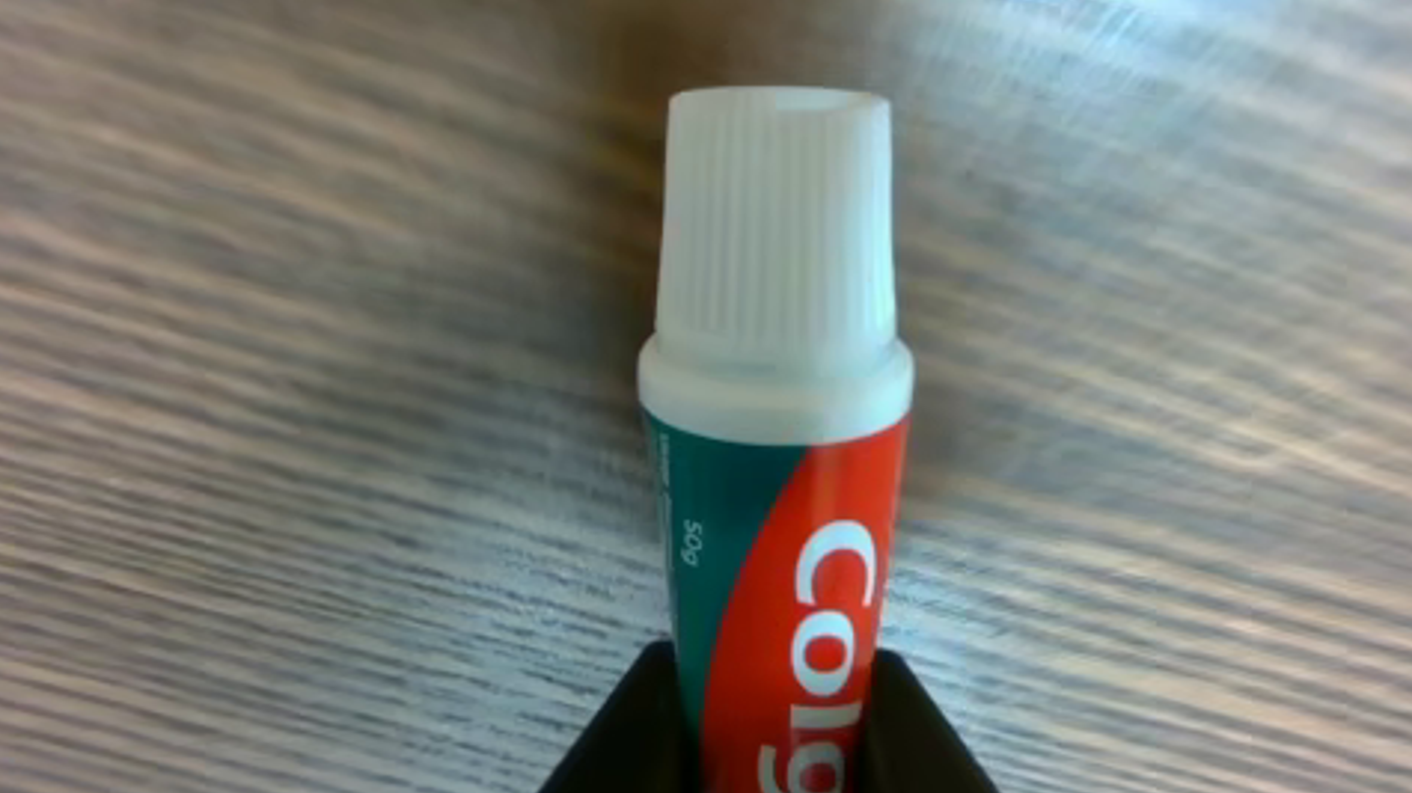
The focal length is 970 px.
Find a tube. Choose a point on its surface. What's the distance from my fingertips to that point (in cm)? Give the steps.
Where the fingertips would meet: at (769, 686), depth ≈ 9.5 cm
Tube: at (771, 366), depth ≈ 6.8 cm
Ahead = object depth - fingertip depth = 6.8 - 9.5 = -2.7 cm
Right of the fingertips ≈ 0.0 cm
Down from the fingertips ≈ -3.2 cm
Total distance = √(ahead² + right² + down²) = √((-2.7)² + 0.0² + (-3.2)²) = 4.2 cm
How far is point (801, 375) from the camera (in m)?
0.068
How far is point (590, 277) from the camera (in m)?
0.102
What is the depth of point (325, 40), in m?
0.096
